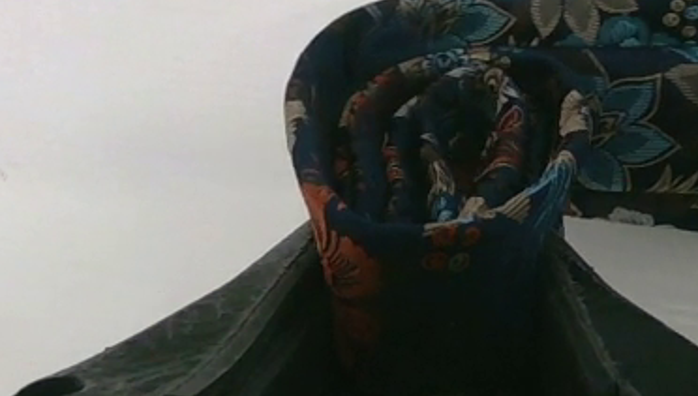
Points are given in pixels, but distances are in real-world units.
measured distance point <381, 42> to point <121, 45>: 0.095 metres.
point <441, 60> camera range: 0.162 metres.
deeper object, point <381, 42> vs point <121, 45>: Point <121, 45>.
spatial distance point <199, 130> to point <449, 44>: 0.088 metres.
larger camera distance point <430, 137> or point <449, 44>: Point <449, 44>.
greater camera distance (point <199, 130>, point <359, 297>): Point <199, 130>.
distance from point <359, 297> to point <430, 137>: 0.041 metres.
